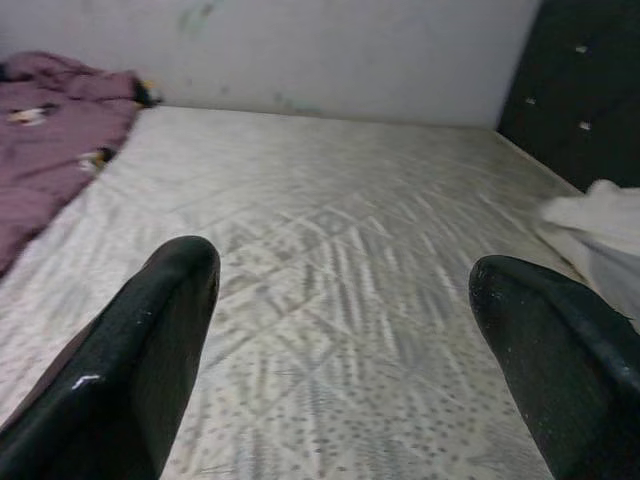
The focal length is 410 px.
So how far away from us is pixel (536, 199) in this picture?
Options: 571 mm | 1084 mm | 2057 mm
1084 mm
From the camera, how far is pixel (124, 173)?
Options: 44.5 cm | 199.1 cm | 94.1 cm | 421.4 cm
94.1 cm
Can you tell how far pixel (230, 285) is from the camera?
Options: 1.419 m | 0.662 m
0.662 m
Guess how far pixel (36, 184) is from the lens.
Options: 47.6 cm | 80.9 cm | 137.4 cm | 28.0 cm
80.9 cm
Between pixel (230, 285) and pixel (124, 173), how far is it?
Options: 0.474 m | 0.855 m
0.474 m
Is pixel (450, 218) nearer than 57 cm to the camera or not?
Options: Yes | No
No
